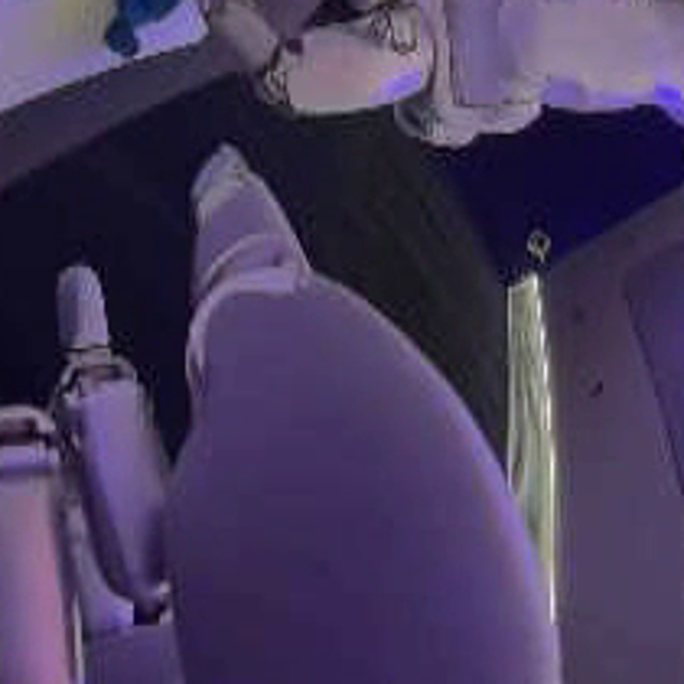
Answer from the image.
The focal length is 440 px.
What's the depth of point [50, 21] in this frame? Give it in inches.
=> 7.0
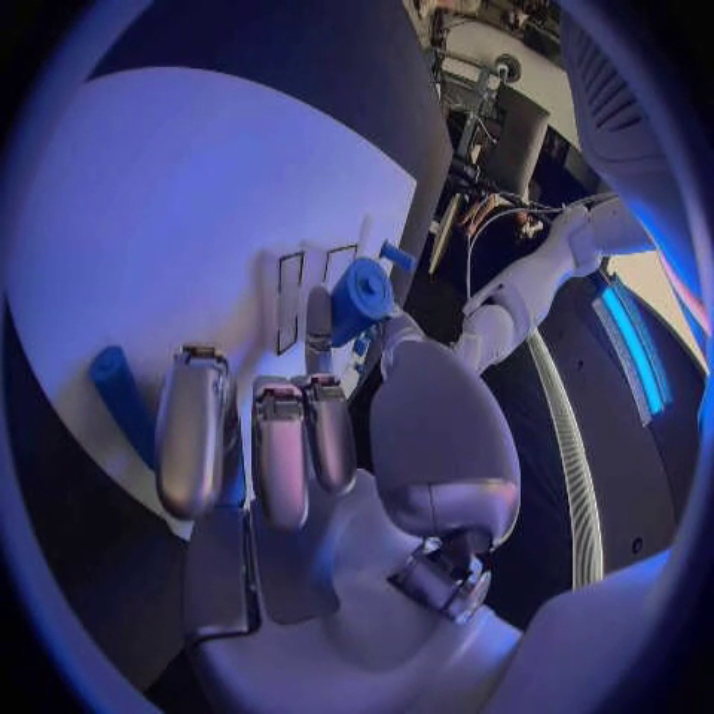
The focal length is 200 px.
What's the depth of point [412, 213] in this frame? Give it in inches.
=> 12.3
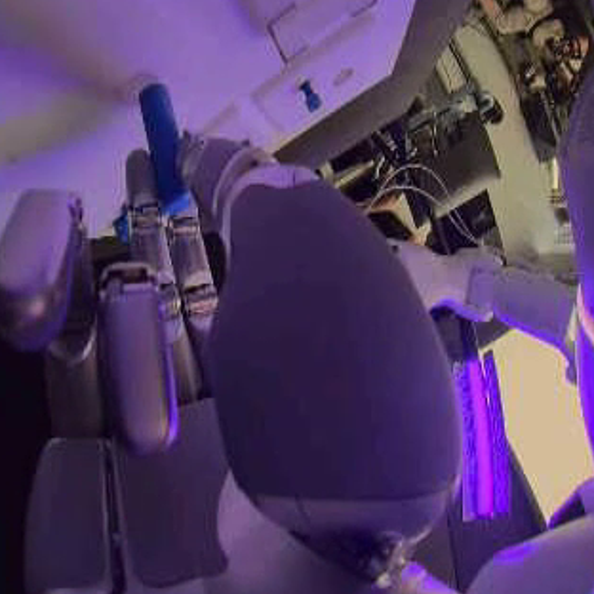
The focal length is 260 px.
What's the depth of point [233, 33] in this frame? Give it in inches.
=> 4.2
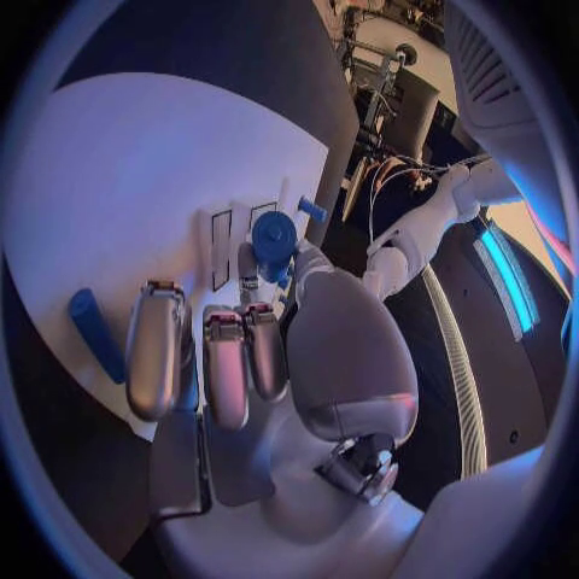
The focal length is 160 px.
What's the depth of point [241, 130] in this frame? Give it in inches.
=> 3.7
